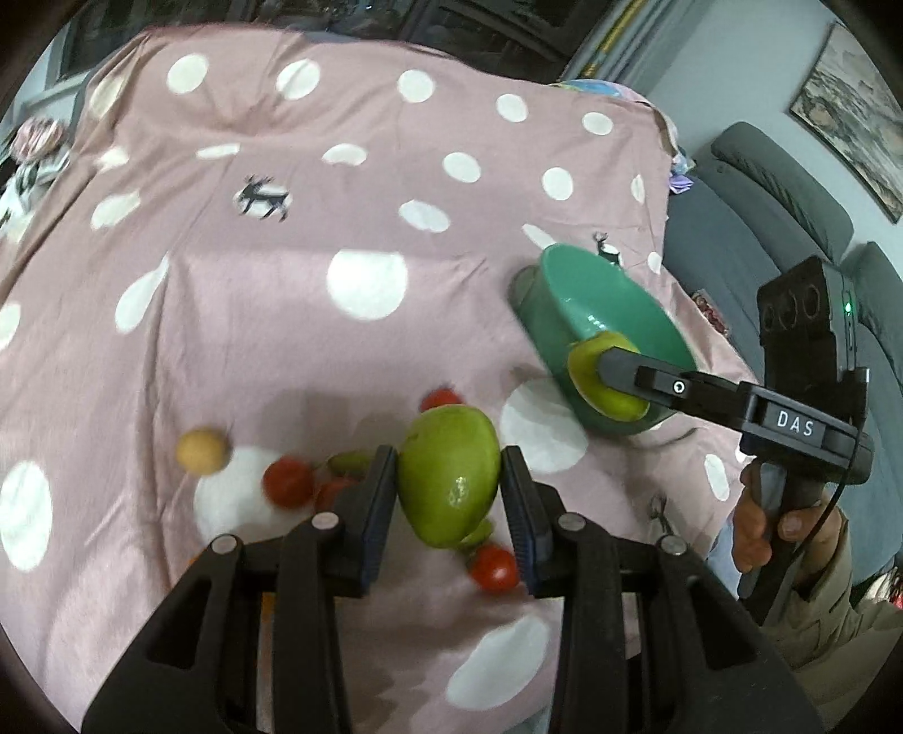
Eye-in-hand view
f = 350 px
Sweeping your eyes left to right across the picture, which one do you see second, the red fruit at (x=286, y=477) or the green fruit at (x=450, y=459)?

the green fruit

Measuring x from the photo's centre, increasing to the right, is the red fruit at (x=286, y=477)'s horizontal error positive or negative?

negative

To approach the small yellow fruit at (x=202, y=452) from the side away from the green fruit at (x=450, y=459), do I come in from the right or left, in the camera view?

left

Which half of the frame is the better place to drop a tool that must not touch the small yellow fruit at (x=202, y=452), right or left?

right

